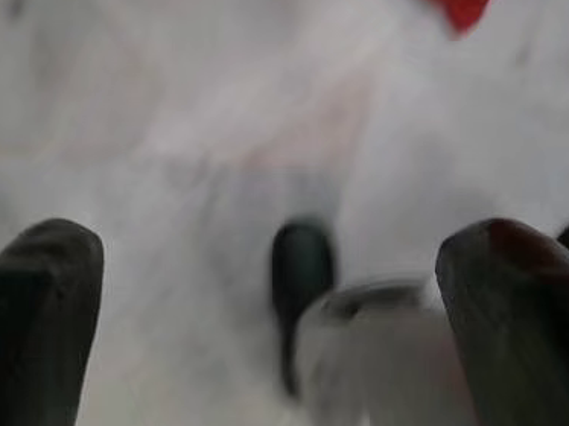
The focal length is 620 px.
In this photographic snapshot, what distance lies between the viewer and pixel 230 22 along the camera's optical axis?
615 mm

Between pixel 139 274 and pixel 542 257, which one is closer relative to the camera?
pixel 542 257

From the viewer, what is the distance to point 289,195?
0.63m

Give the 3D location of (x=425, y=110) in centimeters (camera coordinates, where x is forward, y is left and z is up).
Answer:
(63.6, -14.1, 10.4)

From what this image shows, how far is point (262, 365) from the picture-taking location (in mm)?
647

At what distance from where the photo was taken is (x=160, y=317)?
0.63m

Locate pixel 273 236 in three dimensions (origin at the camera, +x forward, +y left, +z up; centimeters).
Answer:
(63.4, 1.3, -2.4)

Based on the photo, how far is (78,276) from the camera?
83mm

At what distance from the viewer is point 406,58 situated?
0.63 m

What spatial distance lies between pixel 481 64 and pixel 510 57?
0.098ft

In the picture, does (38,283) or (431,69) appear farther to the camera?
(431,69)

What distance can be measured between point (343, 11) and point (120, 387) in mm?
450

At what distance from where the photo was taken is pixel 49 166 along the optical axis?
0.61 metres

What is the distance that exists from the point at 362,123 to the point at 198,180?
0.18m

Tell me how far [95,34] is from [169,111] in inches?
4.29

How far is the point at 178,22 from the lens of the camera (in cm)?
61.2

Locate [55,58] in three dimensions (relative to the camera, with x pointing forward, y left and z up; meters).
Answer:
(0.605, 0.233, 0.157)

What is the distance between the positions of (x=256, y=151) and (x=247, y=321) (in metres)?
0.18

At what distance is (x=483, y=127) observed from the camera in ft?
2.11

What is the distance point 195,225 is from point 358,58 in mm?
236
